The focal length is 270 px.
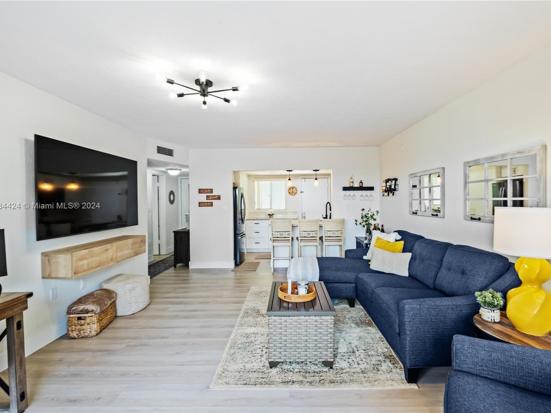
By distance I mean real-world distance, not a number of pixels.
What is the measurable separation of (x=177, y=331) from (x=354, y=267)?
234 cm

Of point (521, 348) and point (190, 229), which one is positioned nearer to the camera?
point (521, 348)

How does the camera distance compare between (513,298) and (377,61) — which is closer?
(513,298)

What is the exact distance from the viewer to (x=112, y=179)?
11.7 ft

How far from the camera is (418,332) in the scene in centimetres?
199

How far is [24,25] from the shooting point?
174cm

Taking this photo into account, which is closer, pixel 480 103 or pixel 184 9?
pixel 184 9

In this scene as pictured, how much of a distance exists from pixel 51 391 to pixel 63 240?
1.51 meters

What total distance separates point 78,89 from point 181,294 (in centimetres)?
298

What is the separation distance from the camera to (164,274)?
5472mm

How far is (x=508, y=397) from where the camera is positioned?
3.96 ft

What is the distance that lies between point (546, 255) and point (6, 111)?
4.20 m

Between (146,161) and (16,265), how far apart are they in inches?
100

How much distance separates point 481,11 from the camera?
1.51m

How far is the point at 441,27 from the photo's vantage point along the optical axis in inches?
65.5

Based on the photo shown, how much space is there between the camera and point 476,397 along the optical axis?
1229 mm

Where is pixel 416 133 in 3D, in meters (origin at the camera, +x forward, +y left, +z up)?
(3.88, -2.10, 1.08)

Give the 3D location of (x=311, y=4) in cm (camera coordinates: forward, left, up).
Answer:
(149, -21, 113)

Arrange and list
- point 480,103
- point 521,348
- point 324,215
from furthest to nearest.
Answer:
point 324,215 > point 480,103 > point 521,348

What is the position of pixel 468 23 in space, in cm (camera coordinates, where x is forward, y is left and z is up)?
(161, -120, 114)

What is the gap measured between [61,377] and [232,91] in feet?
9.55

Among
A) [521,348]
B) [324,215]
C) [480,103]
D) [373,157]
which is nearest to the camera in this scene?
[521,348]

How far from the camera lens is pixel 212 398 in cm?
197
